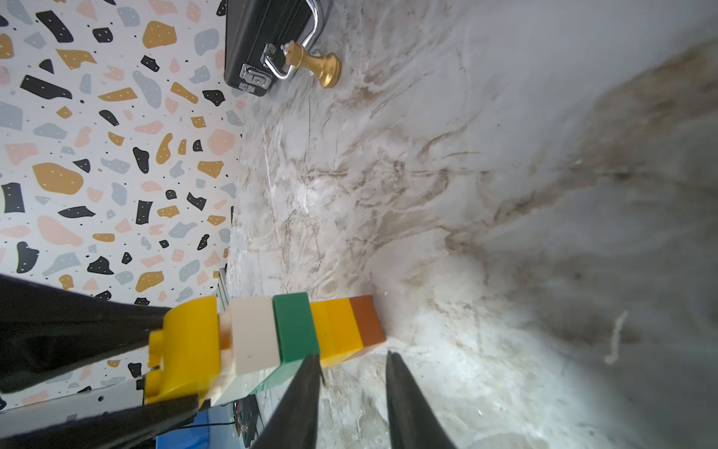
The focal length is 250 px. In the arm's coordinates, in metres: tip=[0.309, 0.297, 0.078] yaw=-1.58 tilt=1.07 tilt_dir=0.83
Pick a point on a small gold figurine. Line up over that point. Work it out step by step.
Small gold figurine: at (320, 68)
Where the gripper would land: (452, 339)
Gap right in the image ≈ -0.102 m
Gap up in the image ≈ 0.202 m
Image right, in the arm's axes = (cos(yaw), sin(yaw)) = (cos(-1.58), sin(-1.58)) = (-0.009, -1.000)
Image up, in the arm's axes = (-sin(yaw), cos(yaw)) = (1.000, -0.009)
Move = gap right · image right + gap up · image up = -0.102 · (-0.009, -1.000) + 0.202 · (1.000, -0.009) = (0.203, 0.100) m
Target = tip + move = (0.309, 0.297) + (0.203, 0.100) = (0.512, 0.397) m
Length of the move = √(0.203² + 0.100²) = 0.226 m
Lined up before moving (within 0.02 m)? 0.226 ≥ 0.02, so no
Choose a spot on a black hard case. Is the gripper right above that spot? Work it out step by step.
Black hard case: at (263, 34)
Where the gripper would land: (452, 339)
Gap right in the image ≈ -0.198 m
Gap up in the image ≈ 0.294 m
Image right, in the arm's axes = (cos(yaw), sin(yaw)) = (cos(-1.58), sin(-1.58)) = (-0.009, -1.000)
Image up, in the arm's axes = (-sin(yaw), cos(yaw)) = (1.000, -0.009)
Move = gap right · image right + gap up · image up = -0.198 · (-0.009, -1.000) + 0.294 · (1.000, -0.009) = (0.296, 0.195) m
Target = tip + move = (0.309, 0.297) + (0.296, 0.195) = (0.605, 0.492) m
Length of the move = √(0.296² + 0.195²) = 0.354 m
Lined up (within 0.02 m)? 0.354 ≥ 0.02, so no
